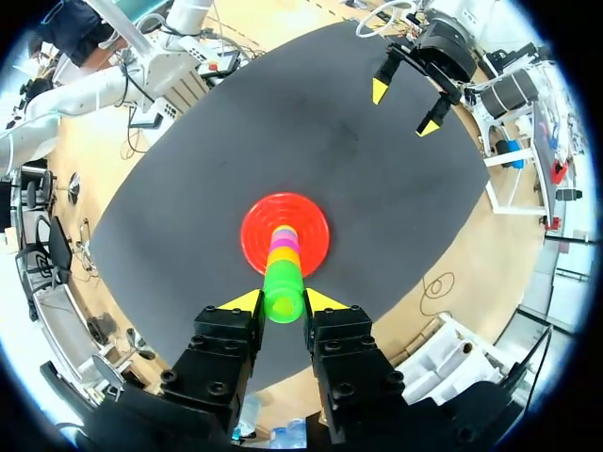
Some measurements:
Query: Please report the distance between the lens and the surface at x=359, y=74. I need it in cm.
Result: 37.3
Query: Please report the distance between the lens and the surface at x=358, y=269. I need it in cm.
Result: 39.8
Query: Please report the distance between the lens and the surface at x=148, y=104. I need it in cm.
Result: 43.8
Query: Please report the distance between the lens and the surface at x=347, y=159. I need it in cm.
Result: 38.8
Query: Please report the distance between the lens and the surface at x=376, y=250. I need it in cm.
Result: 39.4
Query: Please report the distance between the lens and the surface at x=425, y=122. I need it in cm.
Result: 23.4
